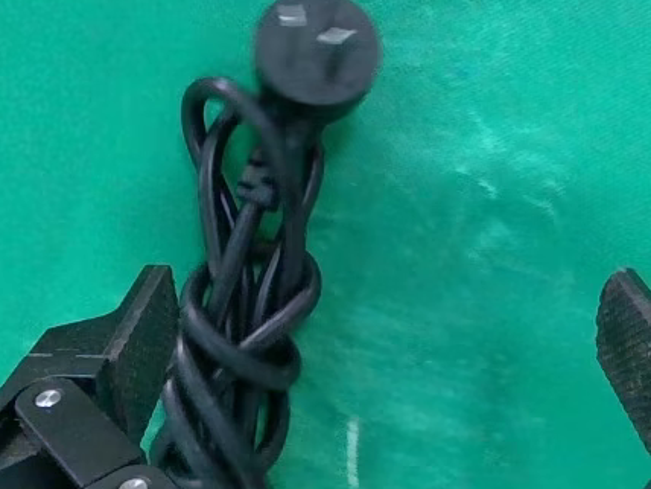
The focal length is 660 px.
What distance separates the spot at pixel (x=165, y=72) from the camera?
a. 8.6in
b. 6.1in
a
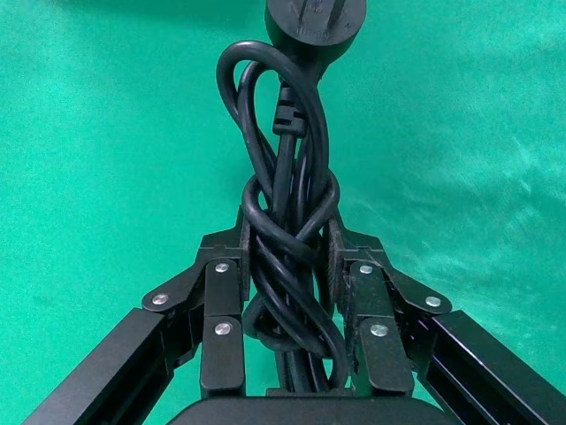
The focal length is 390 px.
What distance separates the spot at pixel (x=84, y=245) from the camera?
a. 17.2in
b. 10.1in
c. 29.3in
b
